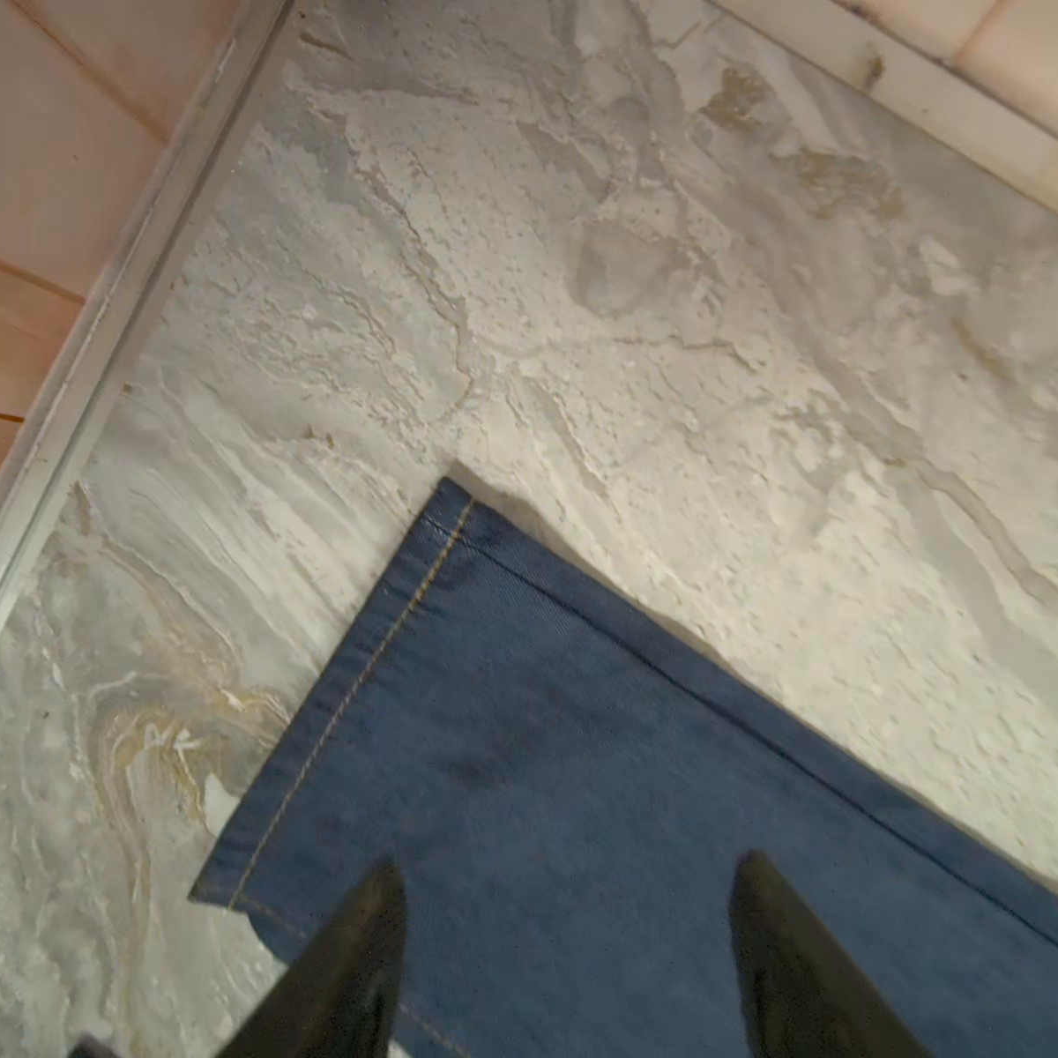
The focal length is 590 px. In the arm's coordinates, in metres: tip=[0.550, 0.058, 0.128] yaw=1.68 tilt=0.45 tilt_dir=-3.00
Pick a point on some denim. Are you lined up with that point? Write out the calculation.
Denim: at (516, 743)
Going straight down, the gripper lands at: (574, 692)
Error right in the image ~ -0.020 m
Error up in the image ~ -0.017 m
Image right, in the arm's axes = (cos(yaw), sin(yaw)) = (cos(1.68), sin(1.68)) = (-0.109, 0.994)
Image up, in the arm's axes = (-sin(yaw), cos(yaw)) = (-0.994, -0.109)
Move = error right * image right + error up * image up = -0.020 * (-0.109, 0.994) + (-0.017) * (-0.994, -0.109) = (0.019, -0.018) m
Goal = tip + move = (0.550, 0.058) + (0.019, -0.018) = (0.569, 0.040) m
Distance to move = sqrt(0.019**2 + (-0.018)**2) = 0.026 m
Lined up (within 0.02 m)? 0.026 >= 0.02, so no
